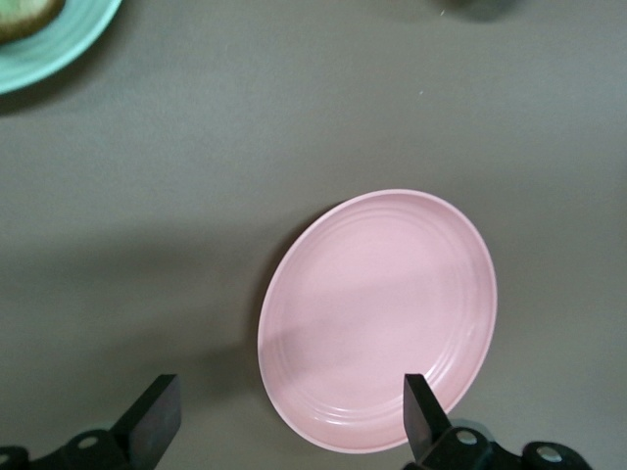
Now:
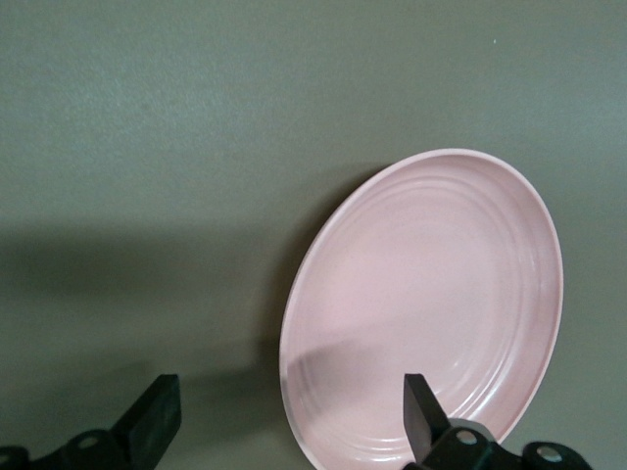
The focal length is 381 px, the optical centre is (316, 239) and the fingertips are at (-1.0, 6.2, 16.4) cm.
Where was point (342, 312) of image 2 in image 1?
[310, 304]
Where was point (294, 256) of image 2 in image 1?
[268, 266]
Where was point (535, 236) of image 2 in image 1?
[469, 249]
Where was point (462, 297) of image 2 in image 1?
[413, 295]
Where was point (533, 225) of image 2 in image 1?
[467, 241]
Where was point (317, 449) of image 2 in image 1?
[288, 408]
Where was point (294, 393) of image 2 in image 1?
[269, 364]
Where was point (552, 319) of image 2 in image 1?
[489, 314]
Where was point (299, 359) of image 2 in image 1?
[274, 337]
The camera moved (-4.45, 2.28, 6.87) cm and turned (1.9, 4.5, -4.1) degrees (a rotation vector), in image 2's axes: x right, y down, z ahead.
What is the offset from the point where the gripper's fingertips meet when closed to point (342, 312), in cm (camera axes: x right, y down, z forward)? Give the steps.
In image 1: (310, 304)
Lens distortion: small
With the camera's turn undone = (310, 304) rotated by (-1.9, -4.5, 4.1) degrees = (275, 316)
Parallax in x = 275 - 342 = -67 px
Pixels from centre = 275 - 316 = -41 px
Depth = (focal length · move right - pixels from centre · move ahead) / parallax = (381 · (-4.45) - (-41) · 6.87) / (-67) = (-1695.45 - (-281.67)) / (-67) = -1413.78 / (-67) = 21.1 cm
Right of the camera = (x - centre x) · depth / focal length = (342 - 316) · 21.1 / 381 = 1.4 cm
Down from the camera = (y - centre y) · depth / focal length = (312 - 239) · 21.1 / 381 = 4.0 cm
Offset = (right, down, depth) - fingertips = (1.4, 4.0, 21.1) - (-1.0, 6.2, 16.4) = (2.4, -2.2, 4.7) cm
Is that point where the fingertips would close? no
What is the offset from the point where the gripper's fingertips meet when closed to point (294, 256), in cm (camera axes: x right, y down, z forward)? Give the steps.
In image 1: (268, 266)
Lens distortion: small
With the camera's turn undone = (268, 266) rotated by (-1.9, -4.5, 4.1) degrees = (235, 275)
Parallax in x = 235 - 294 = -59 px
Pixels from centre = 235 - 316 = -81 px
Depth = (focal length · move right - pixels from centre · move ahead) / parallax = (381 · (-4.45) - (-81) · 6.87) / (-59) = (-1695.45 - (-556.47)) / (-59) = -1138.98 / (-59) = 19.3 cm
Right of the camera = (x - centre x) · depth / focal length = (294 - 316) · 19.3 / 381 = -1.1 cm
Down from the camera = (y - centre y) · depth / focal length = (256 - 239) · 19.3 / 381 = 0.9 cm
Offset = (right, down, depth) - fingertips = (-1.1, 0.9, 19.3) - (-1.0, 6.2, 16.4) = (-0.1, -5.3, 2.9) cm
Is that point where the fingertips would close? no
